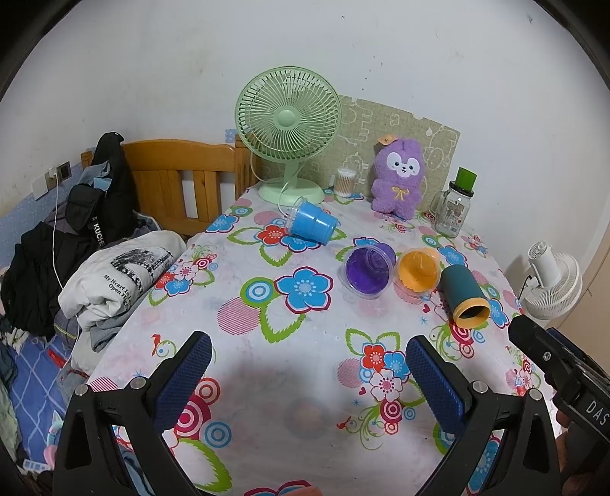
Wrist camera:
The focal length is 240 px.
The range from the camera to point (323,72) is 18.7 inches.
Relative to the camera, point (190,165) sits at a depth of 25.9 inches.
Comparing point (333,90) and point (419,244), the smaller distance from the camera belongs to point (333,90).
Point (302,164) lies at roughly 22.1 inches from the camera.
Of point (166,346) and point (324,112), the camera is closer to point (166,346).
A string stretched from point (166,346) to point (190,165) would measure 25.2 inches.
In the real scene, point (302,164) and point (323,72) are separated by 11.2 inches, point to point.
